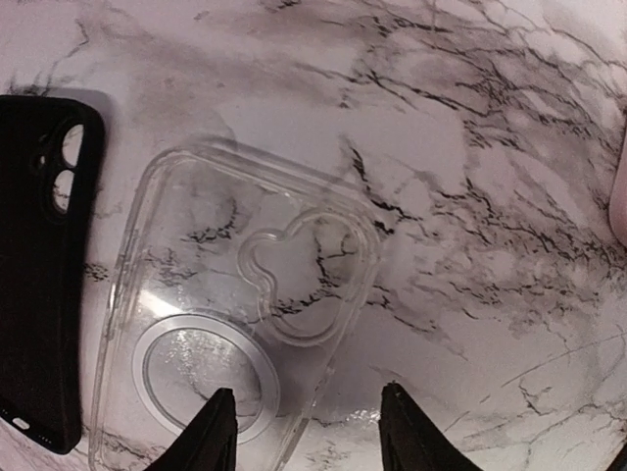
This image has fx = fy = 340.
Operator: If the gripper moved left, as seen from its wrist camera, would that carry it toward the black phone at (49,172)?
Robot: yes
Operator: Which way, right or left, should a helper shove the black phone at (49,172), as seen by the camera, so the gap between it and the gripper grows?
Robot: left
